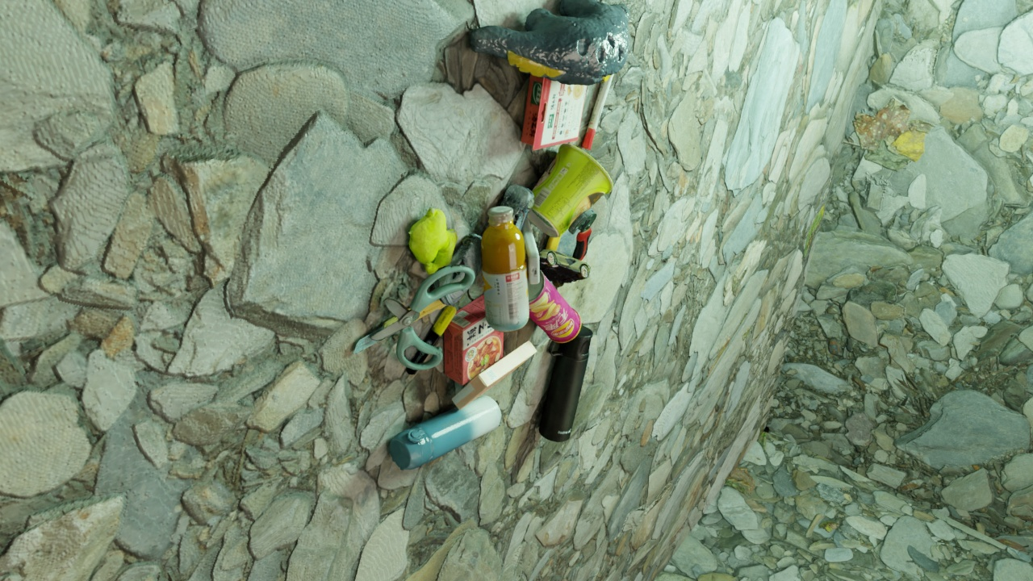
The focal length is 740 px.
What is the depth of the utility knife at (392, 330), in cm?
106.8
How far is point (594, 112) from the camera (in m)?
1.252
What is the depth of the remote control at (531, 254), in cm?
116.5
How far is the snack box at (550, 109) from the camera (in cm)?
112.4
